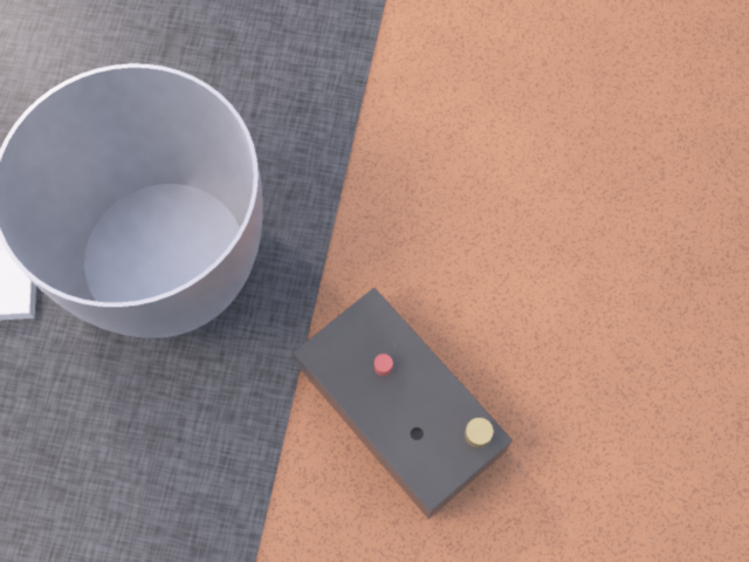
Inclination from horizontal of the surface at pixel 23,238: 84°
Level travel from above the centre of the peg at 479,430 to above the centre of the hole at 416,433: 3.5 centimeters
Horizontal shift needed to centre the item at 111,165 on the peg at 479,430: 22.7 centimeters
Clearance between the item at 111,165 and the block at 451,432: 4.8 centimeters
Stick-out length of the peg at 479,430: 1.1 centimeters
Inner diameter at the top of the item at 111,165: 13.9 centimeters
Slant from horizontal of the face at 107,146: 78°
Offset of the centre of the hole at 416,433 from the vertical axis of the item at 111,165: 19.8 centimeters
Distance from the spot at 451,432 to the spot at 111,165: 26.8 centimeters
